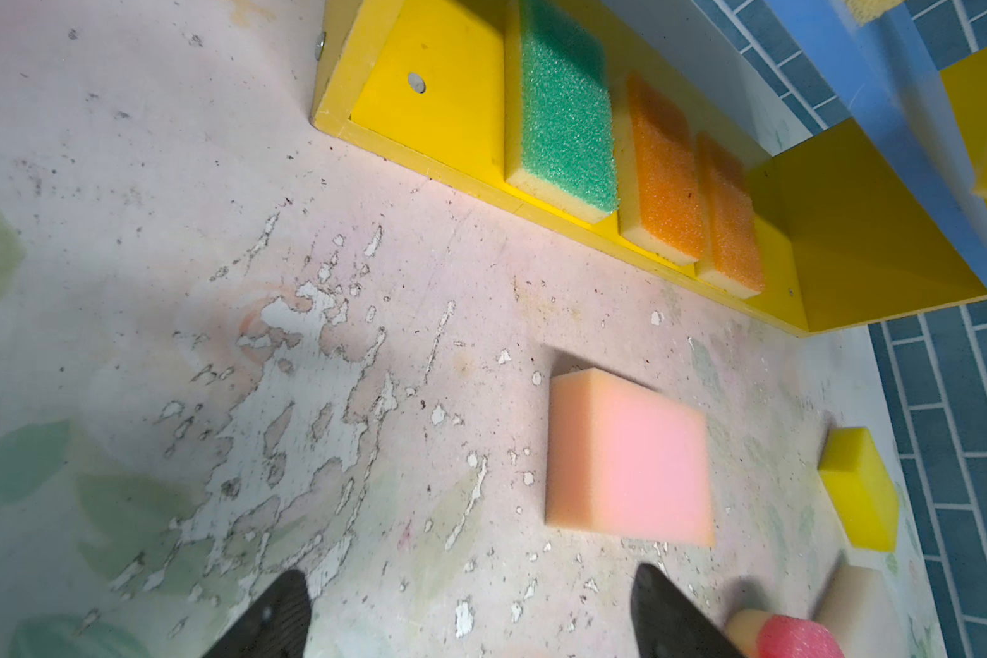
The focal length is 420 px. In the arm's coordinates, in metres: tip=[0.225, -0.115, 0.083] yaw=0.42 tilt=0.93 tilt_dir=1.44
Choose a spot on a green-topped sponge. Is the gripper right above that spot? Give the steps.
Green-topped sponge: at (562, 115)
Going straight down, the gripper lands at: (337, 542)
Gap right in the picture: about 0.094 m
Gap up in the picture: about 0.198 m
Picture right, in the arm's axes = (cos(yaw), sin(yaw)) = (cos(0.42), sin(0.42)) = (0.913, 0.408)
Picture up, in the arm's axes = (-sin(yaw), cos(yaw)) = (-0.408, 0.913)
Move = gap right * picture right + gap up * picture up = 0.094 * (0.913, 0.408) + 0.198 * (-0.408, 0.913) = (0.005, 0.219) m
Goal = tip + move = (0.225, -0.115) + (0.005, 0.219) = (0.230, 0.104) m
Length of the move = sqrt(0.005^2 + 0.219^2) = 0.219 m
Lined up (within 0.02 m)? 0.219 >= 0.02, so no
